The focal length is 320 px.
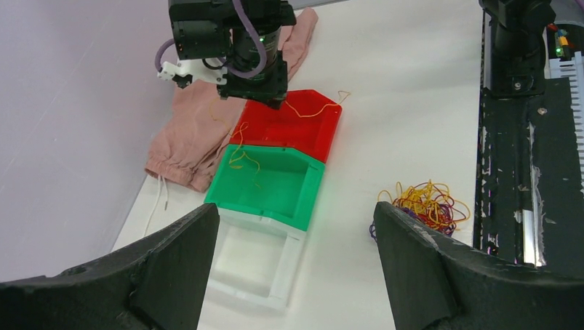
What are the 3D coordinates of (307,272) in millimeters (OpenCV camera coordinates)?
(24, 169, 492)

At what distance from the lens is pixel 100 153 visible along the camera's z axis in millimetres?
700

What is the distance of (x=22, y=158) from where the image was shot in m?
0.580

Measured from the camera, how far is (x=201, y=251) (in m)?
0.122

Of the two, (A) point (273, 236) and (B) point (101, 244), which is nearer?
(A) point (273, 236)

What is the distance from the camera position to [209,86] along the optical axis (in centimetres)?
79.8

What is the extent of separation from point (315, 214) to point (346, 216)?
55mm

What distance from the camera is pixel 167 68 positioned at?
40.7 cm

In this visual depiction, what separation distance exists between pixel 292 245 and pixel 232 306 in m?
0.153

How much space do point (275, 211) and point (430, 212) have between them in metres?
0.263

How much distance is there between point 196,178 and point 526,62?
62.6 centimetres

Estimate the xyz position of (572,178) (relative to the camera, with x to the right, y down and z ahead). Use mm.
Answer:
(366, 18, 397)

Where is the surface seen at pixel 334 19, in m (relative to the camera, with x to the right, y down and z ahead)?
(0.102, -0.347, 0.748)

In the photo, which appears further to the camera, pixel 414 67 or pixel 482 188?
pixel 414 67

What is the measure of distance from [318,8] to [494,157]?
1.850 feet

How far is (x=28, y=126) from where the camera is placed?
58.8cm

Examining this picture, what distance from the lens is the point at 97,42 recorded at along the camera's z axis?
2.255ft

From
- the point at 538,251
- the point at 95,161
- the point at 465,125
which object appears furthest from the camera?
the point at 95,161

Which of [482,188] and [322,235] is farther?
[322,235]

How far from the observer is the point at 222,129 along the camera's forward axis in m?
0.683

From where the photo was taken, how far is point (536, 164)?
0.423m

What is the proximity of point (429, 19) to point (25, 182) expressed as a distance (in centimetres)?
83.5

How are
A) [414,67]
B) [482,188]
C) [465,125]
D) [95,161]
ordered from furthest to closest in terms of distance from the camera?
[95,161] → [414,67] → [465,125] → [482,188]
